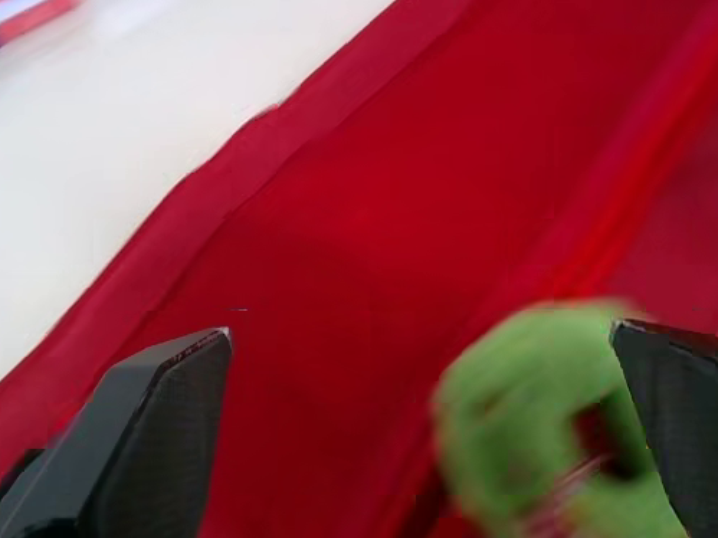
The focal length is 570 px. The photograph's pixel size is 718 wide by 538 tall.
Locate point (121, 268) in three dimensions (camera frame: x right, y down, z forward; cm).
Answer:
(-8.8, 0.0, 21.0)

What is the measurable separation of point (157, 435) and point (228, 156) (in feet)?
0.61

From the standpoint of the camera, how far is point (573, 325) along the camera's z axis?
0.385 feet

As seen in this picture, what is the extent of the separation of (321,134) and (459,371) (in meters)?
0.15

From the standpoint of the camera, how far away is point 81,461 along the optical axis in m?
0.06

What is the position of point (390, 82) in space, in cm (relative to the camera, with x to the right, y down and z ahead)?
(1.4, -8.3, 25.3)

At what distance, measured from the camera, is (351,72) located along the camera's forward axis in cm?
25.7

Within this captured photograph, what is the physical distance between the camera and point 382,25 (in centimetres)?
27.6

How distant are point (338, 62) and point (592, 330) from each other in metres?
0.19

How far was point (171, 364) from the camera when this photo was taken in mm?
77

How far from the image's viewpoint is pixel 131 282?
0.678 ft

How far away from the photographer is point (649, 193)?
0.609ft

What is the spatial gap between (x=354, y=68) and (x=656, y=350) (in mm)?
206

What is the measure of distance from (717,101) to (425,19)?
13.6cm

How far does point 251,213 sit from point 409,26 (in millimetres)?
128

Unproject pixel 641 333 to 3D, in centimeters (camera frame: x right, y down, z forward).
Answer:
(4.7, 1.1, 9.2)

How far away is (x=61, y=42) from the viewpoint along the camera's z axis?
323mm

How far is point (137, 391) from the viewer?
69 millimetres
